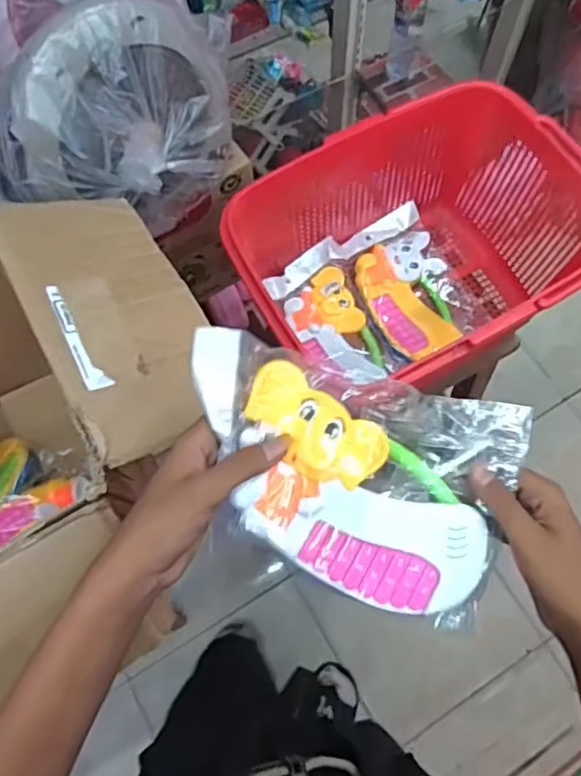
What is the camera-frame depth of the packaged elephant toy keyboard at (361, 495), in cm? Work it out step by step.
Opposite edges: (190, 362), (528, 453)
Real span across the view: about 24.0 cm
Span in the image = sqrt((528 - 190)^2 + (453 - 362)^2) = 350 px
Focal length: about 610 px
Distance from the camera = focal length * real span / span in the image = 610 * 24.0 / 350 = 41.8 cm
